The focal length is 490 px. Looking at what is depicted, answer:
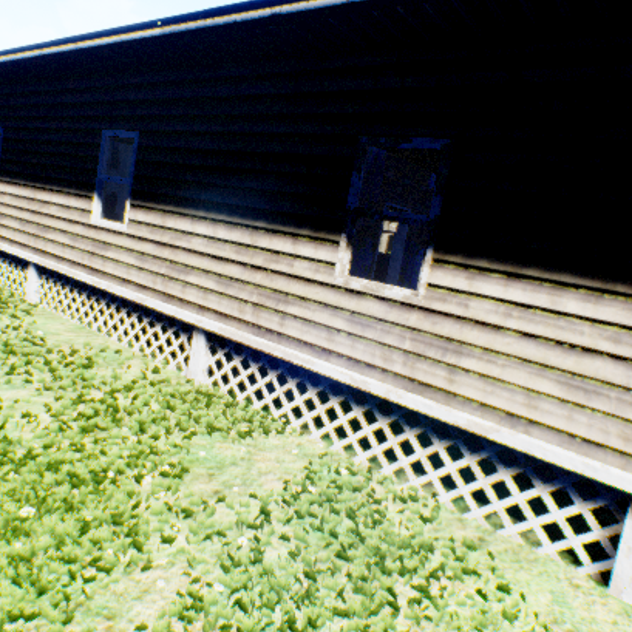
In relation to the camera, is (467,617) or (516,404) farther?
(516,404)

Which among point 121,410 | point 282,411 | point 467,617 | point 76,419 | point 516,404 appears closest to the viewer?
point 467,617

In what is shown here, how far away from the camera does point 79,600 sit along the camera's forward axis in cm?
306

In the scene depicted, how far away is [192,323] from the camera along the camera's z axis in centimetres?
689

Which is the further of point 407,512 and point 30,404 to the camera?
point 30,404

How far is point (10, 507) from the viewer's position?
3.55 metres

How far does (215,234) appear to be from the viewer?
6.47 m

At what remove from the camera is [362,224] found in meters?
9.45

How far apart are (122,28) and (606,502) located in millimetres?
6730

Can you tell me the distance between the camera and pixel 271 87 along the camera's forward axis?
19.1 feet

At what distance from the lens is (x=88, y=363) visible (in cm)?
659

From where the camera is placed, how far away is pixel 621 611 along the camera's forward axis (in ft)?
13.4

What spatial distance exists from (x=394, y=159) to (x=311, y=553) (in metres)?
7.92

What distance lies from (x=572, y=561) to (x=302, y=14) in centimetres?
524

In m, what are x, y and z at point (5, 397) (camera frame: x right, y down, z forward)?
(-3.47, 0.90, 5.32)

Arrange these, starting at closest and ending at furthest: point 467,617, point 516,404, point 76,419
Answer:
1. point 467,617
2. point 516,404
3. point 76,419

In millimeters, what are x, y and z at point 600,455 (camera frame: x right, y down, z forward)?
(2210, 1061, 4228)

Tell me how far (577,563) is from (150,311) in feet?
19.5

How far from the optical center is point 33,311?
352 inches

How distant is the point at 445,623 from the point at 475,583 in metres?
0.56

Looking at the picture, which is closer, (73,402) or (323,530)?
(323,530)

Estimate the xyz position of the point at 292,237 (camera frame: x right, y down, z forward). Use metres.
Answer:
(-0.29, -0.95, 5.77)

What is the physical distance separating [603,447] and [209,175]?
524 centimetres
